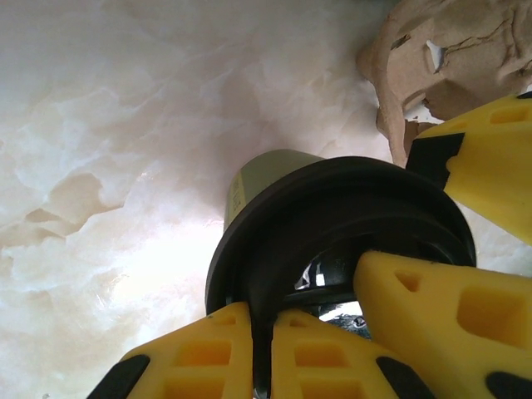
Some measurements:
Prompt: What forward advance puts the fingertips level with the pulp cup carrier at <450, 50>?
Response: 16.1 cm

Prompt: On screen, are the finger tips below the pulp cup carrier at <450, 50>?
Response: Yes

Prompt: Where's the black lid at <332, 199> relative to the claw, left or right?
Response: Right

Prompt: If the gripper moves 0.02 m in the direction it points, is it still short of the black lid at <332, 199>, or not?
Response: No

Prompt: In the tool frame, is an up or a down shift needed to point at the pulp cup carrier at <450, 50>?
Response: Up

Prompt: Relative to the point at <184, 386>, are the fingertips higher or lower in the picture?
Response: Higher

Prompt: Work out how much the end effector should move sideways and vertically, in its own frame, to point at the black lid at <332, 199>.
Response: Right by 1.8 cm and up by 3.4 cm

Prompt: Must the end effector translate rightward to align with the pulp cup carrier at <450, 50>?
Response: Yes

